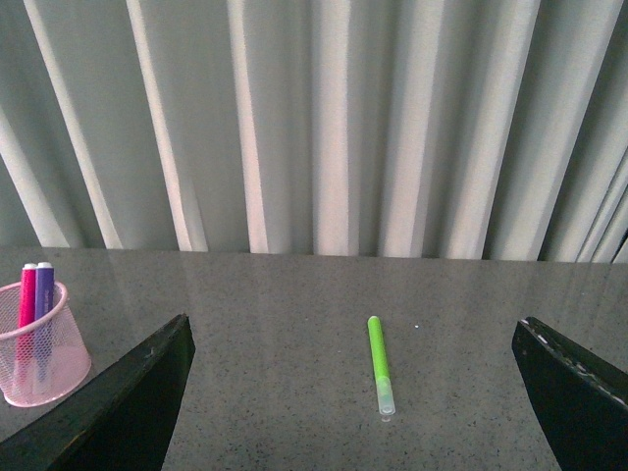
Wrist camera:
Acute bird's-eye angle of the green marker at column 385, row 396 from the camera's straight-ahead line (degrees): 1
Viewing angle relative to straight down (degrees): 62
